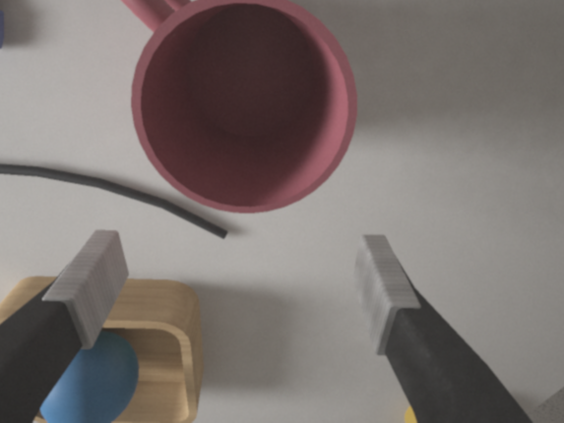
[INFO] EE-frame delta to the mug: 1cm left, 5cm up, 8cm forward
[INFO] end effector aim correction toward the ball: 10cm left, 13cm down
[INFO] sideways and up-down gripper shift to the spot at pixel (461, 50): 11cm right, 7cm up
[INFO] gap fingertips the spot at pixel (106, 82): 12cm
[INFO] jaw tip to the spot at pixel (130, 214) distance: 12cm
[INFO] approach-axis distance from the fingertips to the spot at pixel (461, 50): 8cm
